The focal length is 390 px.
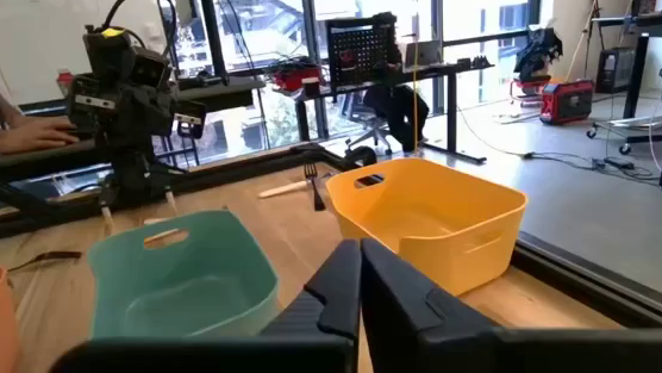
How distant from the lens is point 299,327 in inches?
2.33

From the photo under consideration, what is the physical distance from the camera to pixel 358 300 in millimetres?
70

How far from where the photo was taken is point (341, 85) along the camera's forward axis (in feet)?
8.126

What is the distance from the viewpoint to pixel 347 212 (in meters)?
0.507

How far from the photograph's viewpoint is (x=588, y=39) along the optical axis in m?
4.534

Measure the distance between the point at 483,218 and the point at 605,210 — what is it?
239.3 cm

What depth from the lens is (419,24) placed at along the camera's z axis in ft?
13.508

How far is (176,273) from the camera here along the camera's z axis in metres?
0.430

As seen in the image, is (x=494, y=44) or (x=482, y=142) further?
(x=494, y=44)

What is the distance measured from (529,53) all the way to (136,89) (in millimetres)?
5045

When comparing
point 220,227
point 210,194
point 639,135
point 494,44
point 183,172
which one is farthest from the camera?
point 494,44

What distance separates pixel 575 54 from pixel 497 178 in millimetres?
2788

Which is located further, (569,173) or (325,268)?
(569,173)

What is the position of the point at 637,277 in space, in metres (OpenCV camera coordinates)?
(1.352, 0.400, 1.712)

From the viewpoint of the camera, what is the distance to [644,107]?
11.935ft

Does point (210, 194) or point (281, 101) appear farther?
point (281, 101)

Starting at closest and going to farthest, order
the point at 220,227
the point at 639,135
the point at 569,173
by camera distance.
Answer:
1. the point at 220,227
2. the point at 569,173
3. the point at 639,135

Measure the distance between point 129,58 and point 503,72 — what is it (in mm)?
4931

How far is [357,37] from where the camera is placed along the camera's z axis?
7.944ft

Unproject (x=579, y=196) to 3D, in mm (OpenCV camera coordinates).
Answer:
(1609, 62, 2519)

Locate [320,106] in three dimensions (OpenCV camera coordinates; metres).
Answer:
(-0.096, -0.743, 3.604)

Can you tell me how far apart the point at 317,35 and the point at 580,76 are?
3283mm

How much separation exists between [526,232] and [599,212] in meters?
0.542
